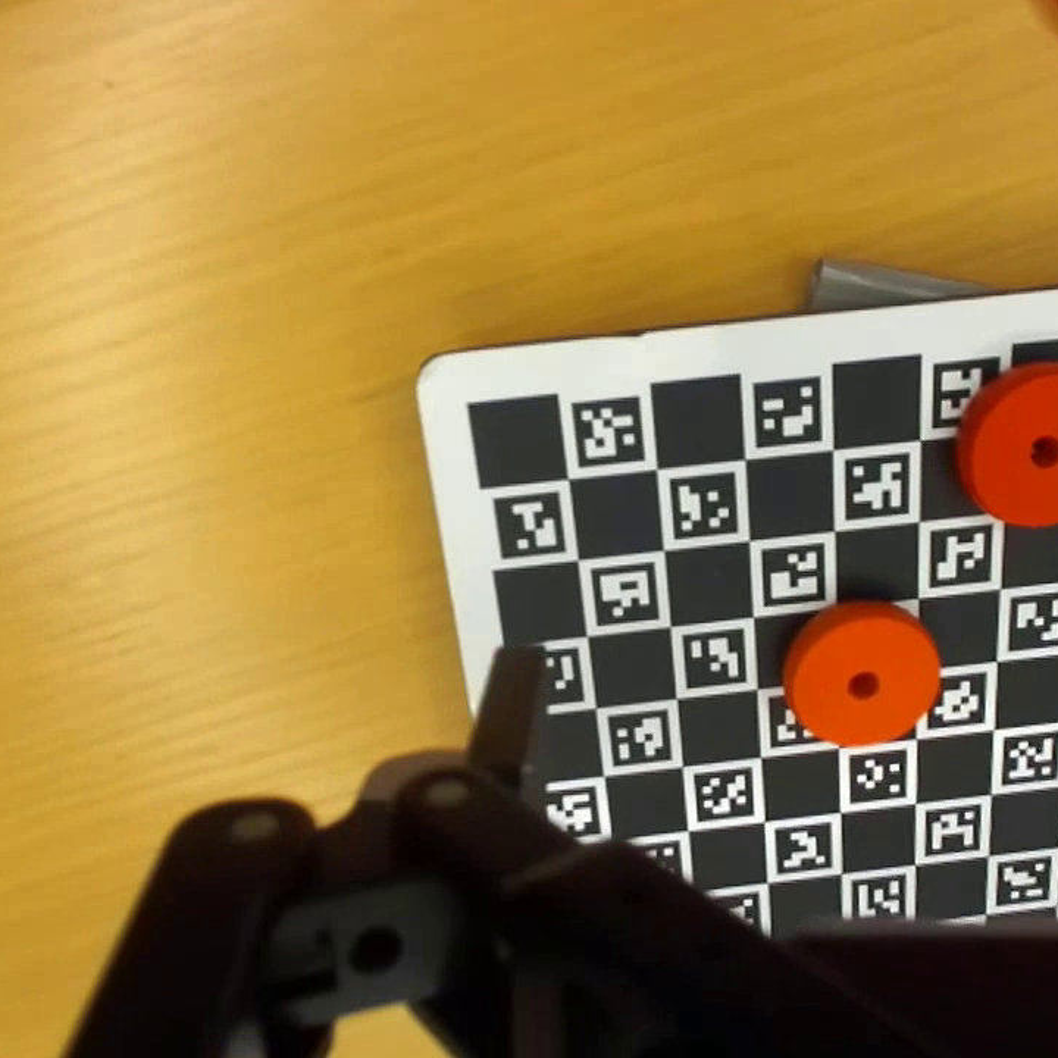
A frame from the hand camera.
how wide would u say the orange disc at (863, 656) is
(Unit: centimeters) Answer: 4 cm
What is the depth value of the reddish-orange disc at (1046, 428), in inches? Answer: 9 in
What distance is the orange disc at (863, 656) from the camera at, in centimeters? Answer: 25 cm
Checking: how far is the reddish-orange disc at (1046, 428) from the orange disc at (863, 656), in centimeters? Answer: 7 cm
